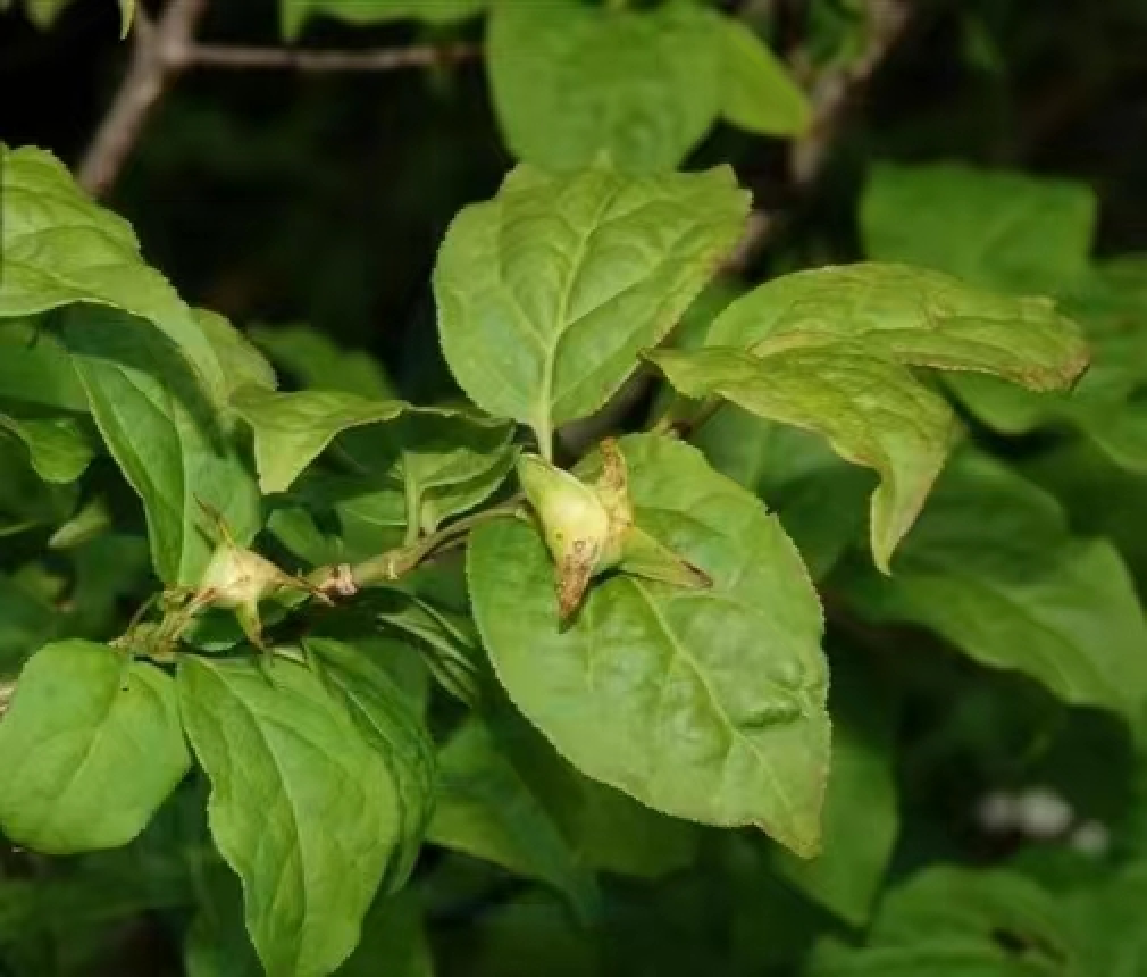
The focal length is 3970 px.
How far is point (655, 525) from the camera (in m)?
0.480
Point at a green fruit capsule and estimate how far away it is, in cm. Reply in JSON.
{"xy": [596, 528], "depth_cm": 46.9}
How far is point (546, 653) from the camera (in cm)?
47.0
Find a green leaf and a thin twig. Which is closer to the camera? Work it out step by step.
Green leaf: at (673, 655), depth ≈ 47.3 cm
Thin twig: at (330, 57), depth ≈ 76.0 cm
Compare the depths: 47.3 < 76.0
Closer: green leaf
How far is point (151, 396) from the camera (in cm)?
50.3
